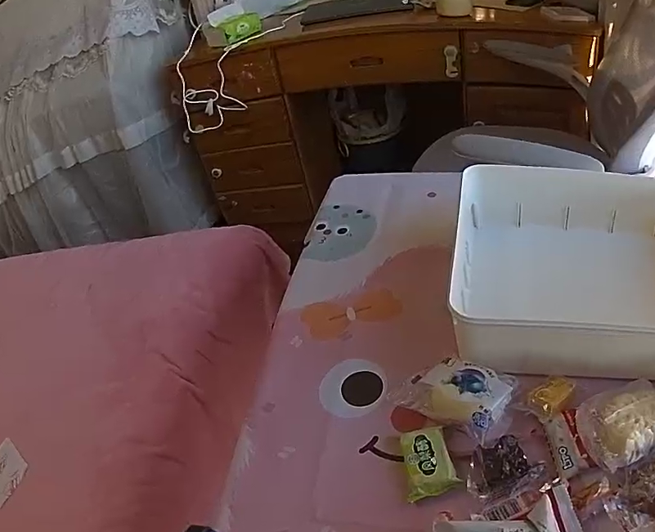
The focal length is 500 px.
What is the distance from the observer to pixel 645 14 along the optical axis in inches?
31.13

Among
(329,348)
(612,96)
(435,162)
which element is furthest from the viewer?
(435,162)

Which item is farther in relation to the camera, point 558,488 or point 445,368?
point 445,368

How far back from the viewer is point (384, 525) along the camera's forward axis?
37.0 cm

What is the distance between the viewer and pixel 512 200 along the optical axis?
578mm

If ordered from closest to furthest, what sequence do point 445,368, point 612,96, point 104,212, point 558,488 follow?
point 558,488 → point 445,368 → point 612,96 → point 104,212

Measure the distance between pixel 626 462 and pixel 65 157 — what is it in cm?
175.4

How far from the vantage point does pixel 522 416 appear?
1.309 ft

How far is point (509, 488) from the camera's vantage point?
35.9 centimetres

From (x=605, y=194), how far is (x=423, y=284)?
0.806 ft

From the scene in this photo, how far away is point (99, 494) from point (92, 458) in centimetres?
6.3

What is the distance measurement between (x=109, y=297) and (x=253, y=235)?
0.988 feet

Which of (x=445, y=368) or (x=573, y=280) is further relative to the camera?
(x=573, y=280)

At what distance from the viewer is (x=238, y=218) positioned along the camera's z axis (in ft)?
5.69

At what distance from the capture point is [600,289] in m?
0.50

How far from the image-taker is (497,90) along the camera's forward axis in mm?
1206

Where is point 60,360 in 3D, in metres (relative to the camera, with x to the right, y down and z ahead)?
(-0.501, 0.140, 0.831)

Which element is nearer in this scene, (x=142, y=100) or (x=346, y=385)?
(x=346, y=385)

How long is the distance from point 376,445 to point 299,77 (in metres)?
1.14

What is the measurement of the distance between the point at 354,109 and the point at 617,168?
3.843 ft

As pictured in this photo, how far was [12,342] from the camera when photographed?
0.93m

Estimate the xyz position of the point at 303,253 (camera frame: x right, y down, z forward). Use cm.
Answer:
(-3.1, -1.6, 65.1)

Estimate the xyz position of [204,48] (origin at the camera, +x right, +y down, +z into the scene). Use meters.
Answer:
(-0.379, -0.651, 1.365)
